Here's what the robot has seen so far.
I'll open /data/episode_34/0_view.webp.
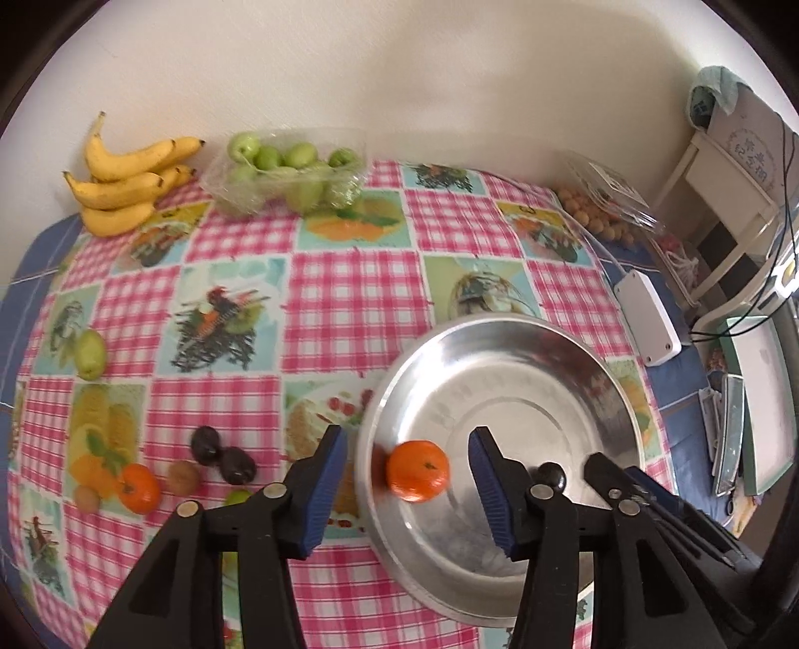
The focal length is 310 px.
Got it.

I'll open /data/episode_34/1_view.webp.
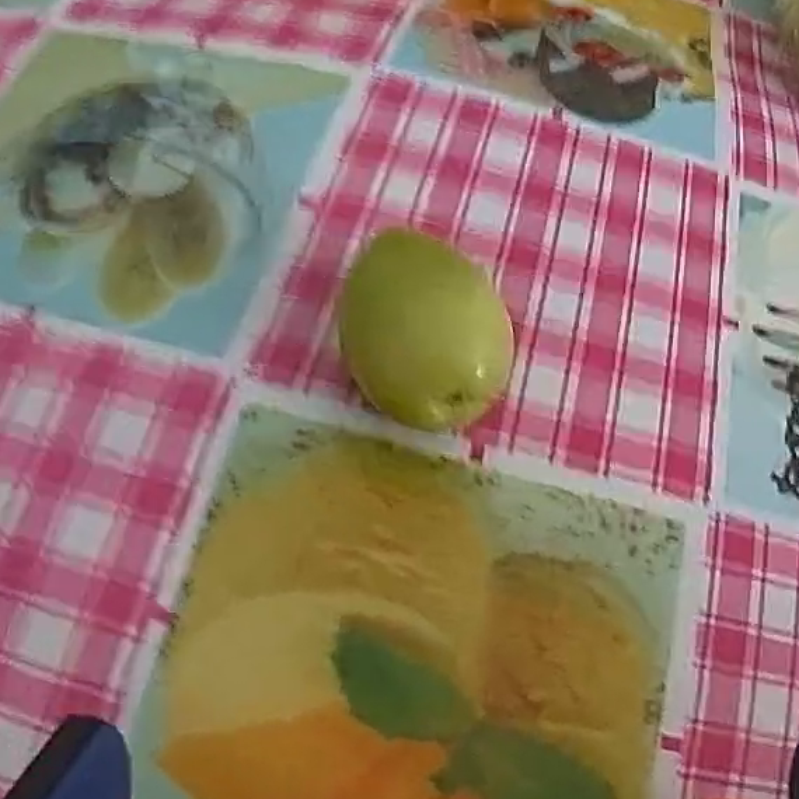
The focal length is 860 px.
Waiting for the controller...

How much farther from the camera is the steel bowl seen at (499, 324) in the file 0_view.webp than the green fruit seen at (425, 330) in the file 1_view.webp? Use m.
0.048 m
